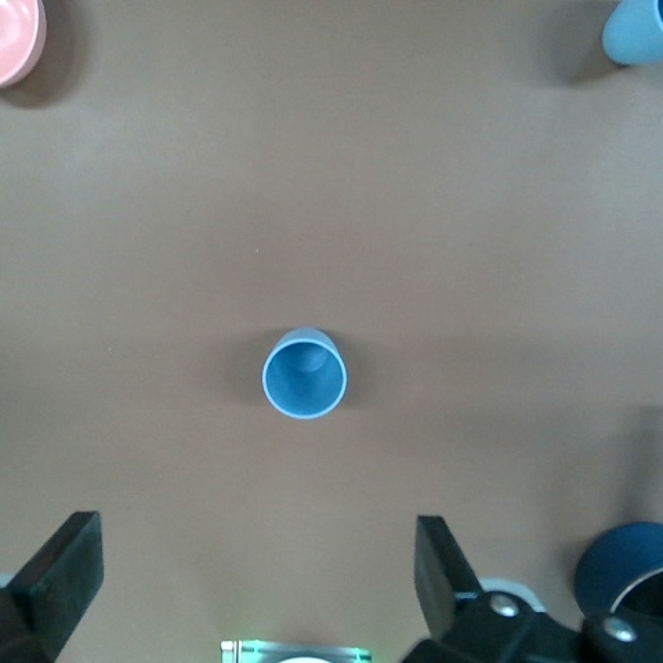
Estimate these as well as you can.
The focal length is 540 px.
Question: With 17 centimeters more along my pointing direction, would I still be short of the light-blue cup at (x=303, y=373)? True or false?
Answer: true

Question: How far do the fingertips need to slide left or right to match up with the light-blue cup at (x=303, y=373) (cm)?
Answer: right: 1.9 centimeters

